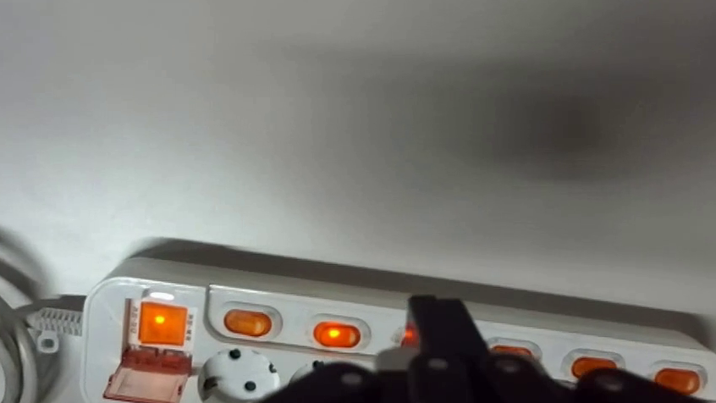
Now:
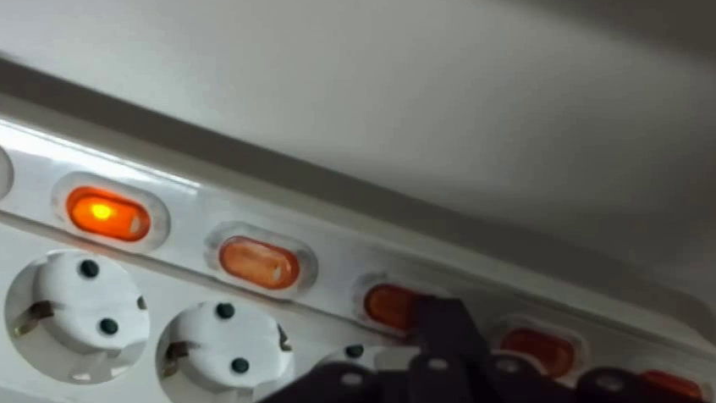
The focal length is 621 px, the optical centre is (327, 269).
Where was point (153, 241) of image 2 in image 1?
[363, 344]
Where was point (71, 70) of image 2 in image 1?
[285, 249]
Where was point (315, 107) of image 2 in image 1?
[431, 243]
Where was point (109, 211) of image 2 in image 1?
[337, 332]
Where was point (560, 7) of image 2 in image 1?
[568, 160]
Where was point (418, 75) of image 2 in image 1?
[490, 214]
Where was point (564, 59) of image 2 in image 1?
[577, 188]
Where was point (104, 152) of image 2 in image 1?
[330, 300]
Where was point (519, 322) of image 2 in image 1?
[581, 353]
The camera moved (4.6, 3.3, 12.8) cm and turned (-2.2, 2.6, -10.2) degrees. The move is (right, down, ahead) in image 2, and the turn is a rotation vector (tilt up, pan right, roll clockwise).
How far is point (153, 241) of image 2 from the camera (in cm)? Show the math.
Same point in image 1: (363, 344)
Lens distortion: small
Corrected for the turn = (363, 344) rotated by (2.2, -2.6, 10.2) degrees = (323, 323)
Parallax in x = 323 - 153 = 170 px
Pixels from centre = 323 - 327 = -4 px
Depth = (focal length * move right - pixels from centre * move ahead) / parallax = (621 * 4.6 - (-4) * 12.8) / 170 = (2856.6 - (-51.2)) / 170 = 2907.8 / 170 = 17.1 cm
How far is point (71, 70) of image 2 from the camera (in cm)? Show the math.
Same point in image 1: (285, 249)
Lens distortion: small
Corrected for the turn = (285, 249) rotated by (2.2, -2.6, 10.2) degrees = (263, 215)
Parallax in x = 263 - 71 = 192 px
Pixels from centre = 263 - 327 = -64 px
Depth = (focal length * move right - pixels from centre * move ahead) / parallax = (621 * 4.6 - (-64) * 12.8) / 192 = (2856.6 - (-819.2)) / 192 = 3675.8 / 192 = 19.1 cm
